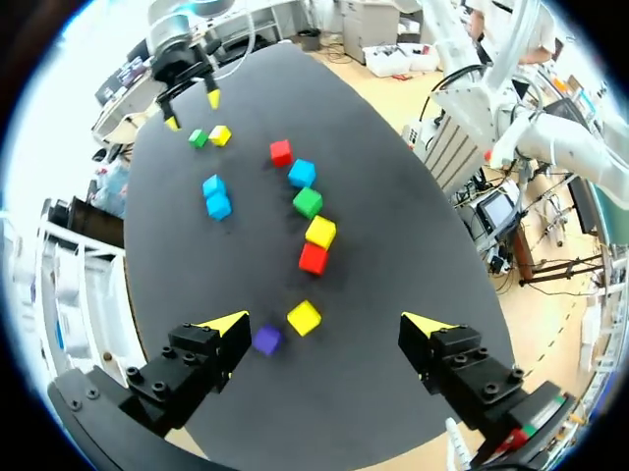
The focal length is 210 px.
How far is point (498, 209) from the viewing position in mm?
675

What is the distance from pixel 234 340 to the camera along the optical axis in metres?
0.084

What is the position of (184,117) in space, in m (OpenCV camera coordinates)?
(-0.423, -0.372, 0.436)

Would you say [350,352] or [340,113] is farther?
[340,113]

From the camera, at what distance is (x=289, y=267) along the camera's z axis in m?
0.298

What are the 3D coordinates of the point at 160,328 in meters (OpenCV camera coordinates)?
(-0.329, 0.178, 0.291)

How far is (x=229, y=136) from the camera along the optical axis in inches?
14.75

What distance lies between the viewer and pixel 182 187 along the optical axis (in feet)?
1.185

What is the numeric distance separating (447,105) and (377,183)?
0.385 metres

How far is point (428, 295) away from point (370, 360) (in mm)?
126

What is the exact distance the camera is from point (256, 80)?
0.430 metres

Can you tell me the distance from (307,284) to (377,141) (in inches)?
10.76

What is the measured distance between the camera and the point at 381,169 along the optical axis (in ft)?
1.053

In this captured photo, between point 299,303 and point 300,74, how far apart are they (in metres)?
0.547

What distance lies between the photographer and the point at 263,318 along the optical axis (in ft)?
0.928

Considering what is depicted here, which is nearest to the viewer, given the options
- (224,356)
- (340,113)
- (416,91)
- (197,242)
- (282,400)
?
(224,356)

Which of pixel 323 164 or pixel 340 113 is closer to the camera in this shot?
pixel 323 164

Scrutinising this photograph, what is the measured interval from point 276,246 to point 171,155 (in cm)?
40.8

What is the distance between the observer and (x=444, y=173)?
0.617 m

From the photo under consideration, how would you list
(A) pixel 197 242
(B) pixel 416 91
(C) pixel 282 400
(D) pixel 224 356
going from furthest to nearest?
(B) pixel 416 91 → (A) pixel 197 242 → (C) pixel 282 400 → (D) pixel 224 356

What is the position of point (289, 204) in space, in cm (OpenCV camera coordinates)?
(-5.5, -5.6, 32.2)

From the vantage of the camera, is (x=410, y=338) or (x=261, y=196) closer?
(x=410, y=338)

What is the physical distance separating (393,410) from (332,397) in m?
0.100
